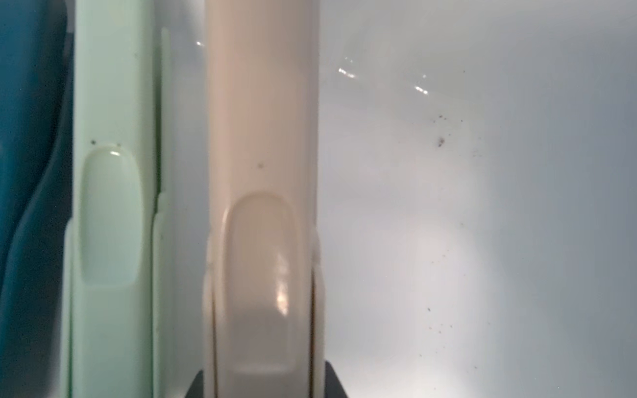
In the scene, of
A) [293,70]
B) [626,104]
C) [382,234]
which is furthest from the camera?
[382,234]

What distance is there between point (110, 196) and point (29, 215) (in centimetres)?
2.0

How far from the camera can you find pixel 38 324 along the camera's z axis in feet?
0.25

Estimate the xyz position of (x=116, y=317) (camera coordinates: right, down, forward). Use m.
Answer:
(-0.050, 0.028, 0.076)

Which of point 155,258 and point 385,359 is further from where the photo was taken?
point 385,359

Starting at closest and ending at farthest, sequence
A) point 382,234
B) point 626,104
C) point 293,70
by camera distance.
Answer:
point 293,70, point 626,104, point 382,234

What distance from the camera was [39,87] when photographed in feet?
0.23

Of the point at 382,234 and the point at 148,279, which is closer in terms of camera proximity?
the point at 148,279

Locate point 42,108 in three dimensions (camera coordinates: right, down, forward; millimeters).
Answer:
(-69, -21, 70)

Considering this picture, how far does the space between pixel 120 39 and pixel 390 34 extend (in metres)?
0.07

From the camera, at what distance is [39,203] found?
0.236ft

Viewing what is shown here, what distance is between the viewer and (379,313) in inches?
4.96

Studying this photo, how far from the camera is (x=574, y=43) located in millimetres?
85

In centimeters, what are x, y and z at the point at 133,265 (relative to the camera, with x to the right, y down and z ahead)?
(-4.6, 1.6, 7.7)

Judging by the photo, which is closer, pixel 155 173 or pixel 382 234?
pixel 155 173

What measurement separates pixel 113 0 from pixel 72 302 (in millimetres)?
70

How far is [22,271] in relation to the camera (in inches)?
2.76

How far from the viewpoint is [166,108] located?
0.264ft

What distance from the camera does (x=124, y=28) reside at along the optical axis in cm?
7.1

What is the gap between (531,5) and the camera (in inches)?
3.27

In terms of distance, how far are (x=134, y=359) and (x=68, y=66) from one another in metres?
0.07
